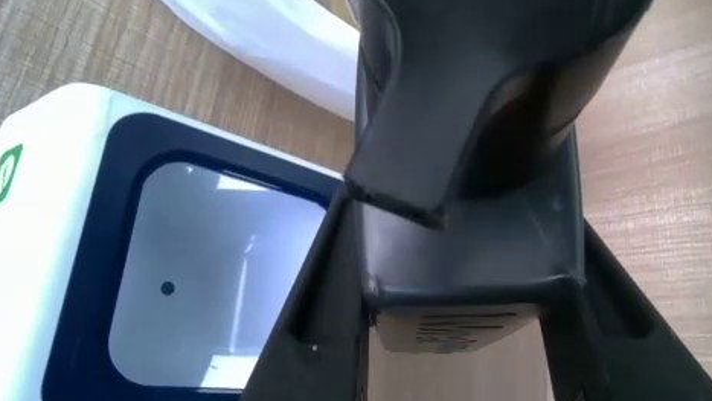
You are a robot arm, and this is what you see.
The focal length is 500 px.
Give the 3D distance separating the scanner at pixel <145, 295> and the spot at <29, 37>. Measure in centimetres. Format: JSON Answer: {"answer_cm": 11.1}
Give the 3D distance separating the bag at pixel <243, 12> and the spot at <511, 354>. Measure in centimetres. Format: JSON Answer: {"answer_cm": 31.2}
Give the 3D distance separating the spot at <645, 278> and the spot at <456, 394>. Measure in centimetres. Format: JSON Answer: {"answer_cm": 19.1}
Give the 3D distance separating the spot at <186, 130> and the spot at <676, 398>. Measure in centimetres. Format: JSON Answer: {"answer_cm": 13.9}
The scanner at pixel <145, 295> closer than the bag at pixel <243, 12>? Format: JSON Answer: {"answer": true}
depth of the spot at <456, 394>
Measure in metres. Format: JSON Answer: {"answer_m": 0.313}
